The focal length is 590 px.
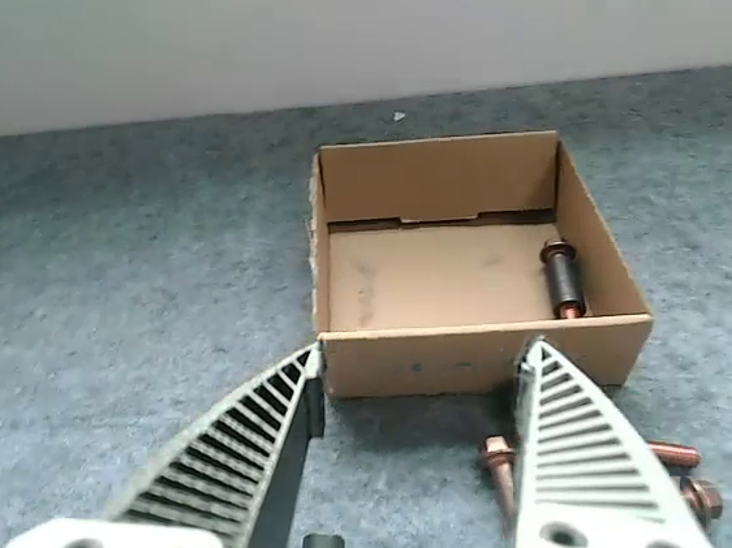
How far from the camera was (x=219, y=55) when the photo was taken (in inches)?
18.47

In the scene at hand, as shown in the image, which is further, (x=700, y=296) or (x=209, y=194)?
(x=209, y=194)

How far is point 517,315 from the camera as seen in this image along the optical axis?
0.329 m

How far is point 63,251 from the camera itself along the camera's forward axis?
39.3cm

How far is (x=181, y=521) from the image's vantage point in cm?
8.4

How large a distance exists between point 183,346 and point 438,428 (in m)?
0.149

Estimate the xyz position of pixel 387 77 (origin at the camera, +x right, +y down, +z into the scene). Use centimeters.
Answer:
(1.8, -16.6, 49.5)

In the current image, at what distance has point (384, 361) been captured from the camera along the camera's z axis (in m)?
0.275

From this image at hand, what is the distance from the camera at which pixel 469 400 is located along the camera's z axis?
296 millimetres

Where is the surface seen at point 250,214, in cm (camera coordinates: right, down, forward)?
(-8.1, -4.2, 40.9)

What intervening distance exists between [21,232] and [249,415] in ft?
1.245

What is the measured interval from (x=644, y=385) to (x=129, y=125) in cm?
43.6

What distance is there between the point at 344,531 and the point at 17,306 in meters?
0.247

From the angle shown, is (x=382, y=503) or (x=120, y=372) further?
(x=120, y=372)

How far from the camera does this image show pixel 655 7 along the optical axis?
47.2cm

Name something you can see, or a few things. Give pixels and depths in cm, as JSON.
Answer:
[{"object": "box", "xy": [461, 362], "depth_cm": 27.8}]

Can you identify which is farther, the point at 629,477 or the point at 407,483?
the point at 407,483

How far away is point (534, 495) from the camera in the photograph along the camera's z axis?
8.4cm
